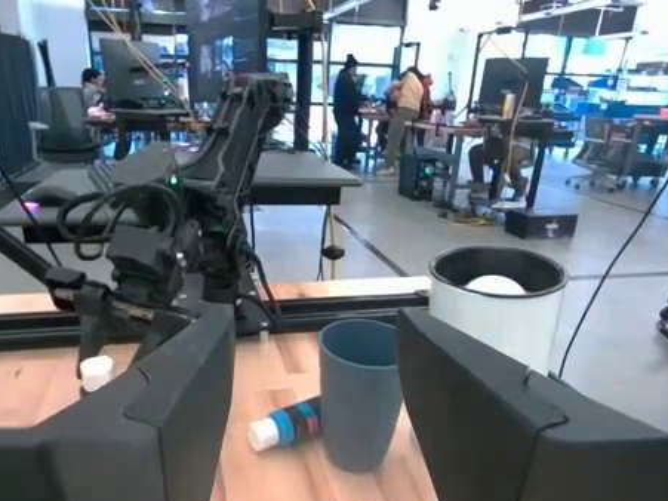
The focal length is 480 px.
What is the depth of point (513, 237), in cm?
399.6
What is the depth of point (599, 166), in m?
5.082
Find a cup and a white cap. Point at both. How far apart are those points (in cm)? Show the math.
Cup: at (362, 395), depth ≈ 39.5 cm
White cap: at (95, 365), depth ≈ 41.8 cm
Difference across the image ≈ 22.9 cm
Depth difference = 41.8 − 39.5 = 2.3 cm
Straight-line distance = √(difference across the image² + depth difference²) = √(22.9² + 2.3²) = 23.0 cm
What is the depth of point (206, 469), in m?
0.081
